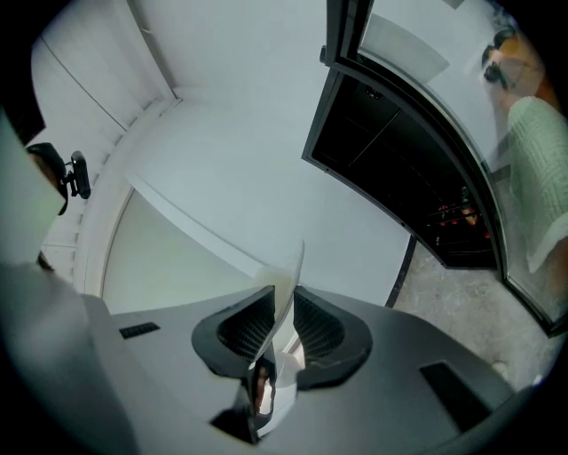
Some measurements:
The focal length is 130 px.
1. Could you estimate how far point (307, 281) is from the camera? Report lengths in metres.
about 0.687 metres
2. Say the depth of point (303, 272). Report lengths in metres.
about 0.691 metres
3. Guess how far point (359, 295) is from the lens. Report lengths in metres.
about 0.665 metres
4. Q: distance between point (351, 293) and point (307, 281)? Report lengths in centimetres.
about 27.6 centimetres
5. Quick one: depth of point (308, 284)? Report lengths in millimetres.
about 681 millimetres
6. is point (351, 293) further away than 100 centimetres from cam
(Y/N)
N
